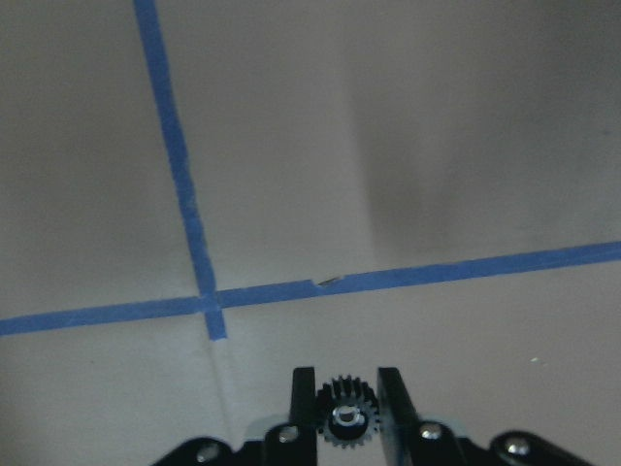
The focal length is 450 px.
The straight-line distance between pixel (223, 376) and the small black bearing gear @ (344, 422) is 5.1 in.
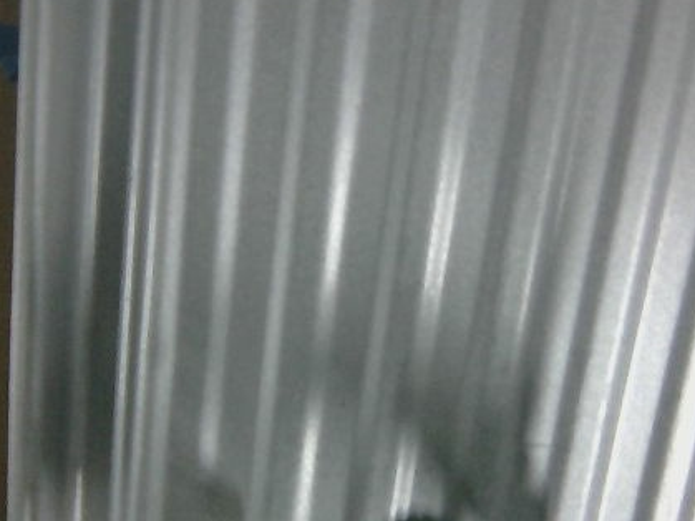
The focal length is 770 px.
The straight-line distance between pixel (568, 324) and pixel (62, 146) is 4.0 in.
